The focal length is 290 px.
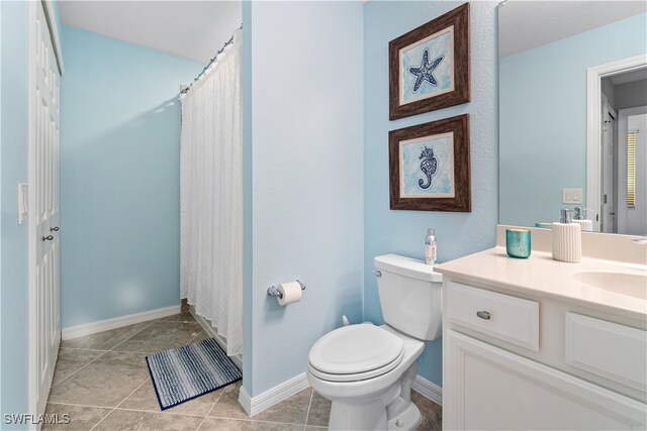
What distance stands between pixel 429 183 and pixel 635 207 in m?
0.77

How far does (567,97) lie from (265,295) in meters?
1.58

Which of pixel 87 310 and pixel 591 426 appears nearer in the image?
pixel 591 426

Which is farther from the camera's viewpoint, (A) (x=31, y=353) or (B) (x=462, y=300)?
(A) (x=31, y=353)

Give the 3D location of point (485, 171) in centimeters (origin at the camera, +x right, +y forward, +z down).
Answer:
(75, 135, -21)

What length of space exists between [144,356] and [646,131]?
9.48ft

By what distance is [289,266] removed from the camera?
160 cm

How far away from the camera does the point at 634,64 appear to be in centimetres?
102

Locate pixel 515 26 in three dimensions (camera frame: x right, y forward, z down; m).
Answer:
(0.82, 1.25, -0.81)

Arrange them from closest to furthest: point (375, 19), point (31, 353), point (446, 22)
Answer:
point (31, 353), point (446, 22), point (375, 19)

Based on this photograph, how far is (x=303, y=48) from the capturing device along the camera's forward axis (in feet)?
5.35

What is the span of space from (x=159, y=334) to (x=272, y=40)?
91.6 inches

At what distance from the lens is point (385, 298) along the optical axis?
1.53 meters

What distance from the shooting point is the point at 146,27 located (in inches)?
90.0

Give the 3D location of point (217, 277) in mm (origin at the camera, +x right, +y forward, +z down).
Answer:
(-722, 2000, 422)

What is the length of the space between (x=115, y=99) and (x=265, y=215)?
1984 millimetres

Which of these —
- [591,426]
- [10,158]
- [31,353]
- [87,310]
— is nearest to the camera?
[591,426]

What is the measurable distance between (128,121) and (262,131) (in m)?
1.75

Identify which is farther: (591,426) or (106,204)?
(106,204)

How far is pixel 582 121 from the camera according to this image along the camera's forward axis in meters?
1.13

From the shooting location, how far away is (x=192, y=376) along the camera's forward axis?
1.81m

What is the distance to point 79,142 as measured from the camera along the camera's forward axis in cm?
233

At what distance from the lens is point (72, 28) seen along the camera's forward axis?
2277 mm
